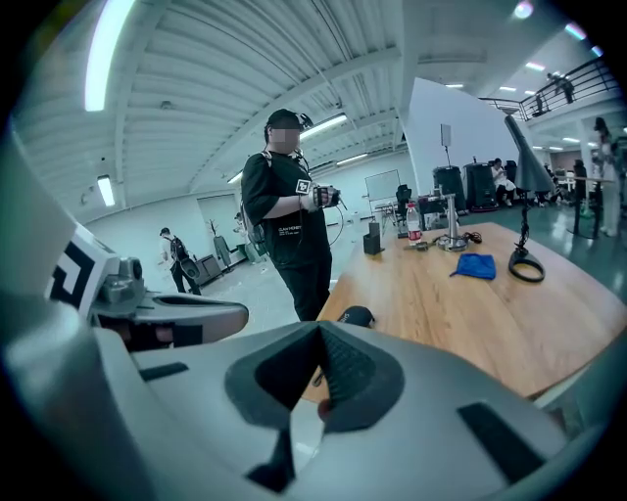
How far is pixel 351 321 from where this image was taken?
0.318 m

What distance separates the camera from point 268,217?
0.682m

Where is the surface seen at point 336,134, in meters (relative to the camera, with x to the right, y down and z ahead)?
(0.527, -2.917, 3.207)

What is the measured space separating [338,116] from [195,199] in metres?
4.590

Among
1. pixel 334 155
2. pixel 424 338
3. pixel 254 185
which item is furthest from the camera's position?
pixel 334 155

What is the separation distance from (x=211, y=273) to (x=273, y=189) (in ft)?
13.738

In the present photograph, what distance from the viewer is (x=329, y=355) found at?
0.283 feet

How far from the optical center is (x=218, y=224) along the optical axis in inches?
171.99

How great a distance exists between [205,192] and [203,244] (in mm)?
1738

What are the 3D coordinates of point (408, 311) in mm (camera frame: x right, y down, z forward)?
(249, 170, 345)

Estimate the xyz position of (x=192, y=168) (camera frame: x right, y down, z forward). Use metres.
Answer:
(-3.008, -1.958, 2.732)

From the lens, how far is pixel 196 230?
376.5 centimetres

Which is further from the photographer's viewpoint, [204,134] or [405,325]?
[204,134]

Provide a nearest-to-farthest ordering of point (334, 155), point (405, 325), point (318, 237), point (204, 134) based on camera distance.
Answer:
point (405, 325) < point (318, 237) < point (204, 134) < point (334, 155)

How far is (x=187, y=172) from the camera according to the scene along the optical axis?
2777 millimetres

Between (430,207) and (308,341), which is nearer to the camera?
(308,341)

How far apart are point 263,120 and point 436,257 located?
2.914m

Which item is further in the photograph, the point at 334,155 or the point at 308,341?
the point at 334,155

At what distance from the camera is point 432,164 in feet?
7.696

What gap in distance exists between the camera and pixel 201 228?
3.891m

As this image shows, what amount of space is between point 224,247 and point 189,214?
4.943 feet

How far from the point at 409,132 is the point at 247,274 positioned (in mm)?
5019

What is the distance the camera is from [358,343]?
69 millimetres
